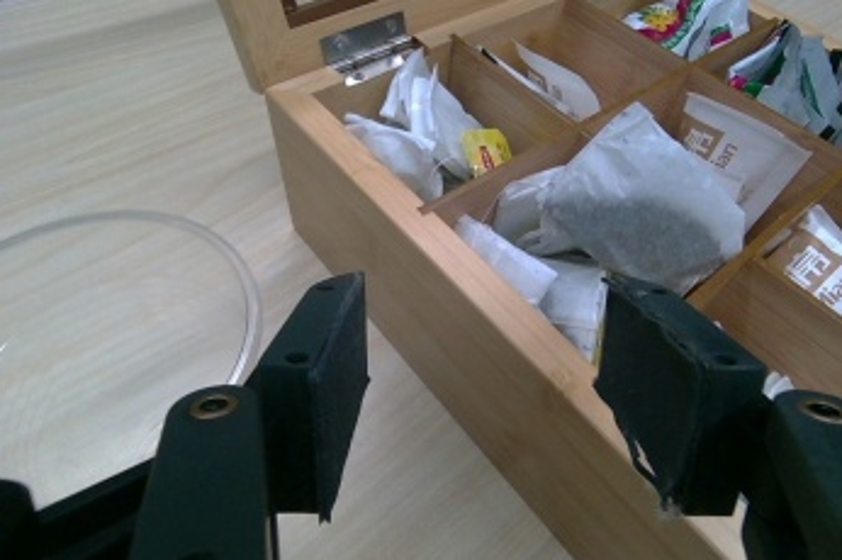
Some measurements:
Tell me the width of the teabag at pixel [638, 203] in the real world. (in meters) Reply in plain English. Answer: Side to side, the width of the teabag at pixel [638, 203] is about 0.053 m.
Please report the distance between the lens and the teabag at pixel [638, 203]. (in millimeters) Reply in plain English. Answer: The z-distance from the camera to the teabag at pixel [638, 203] is 152 mm.
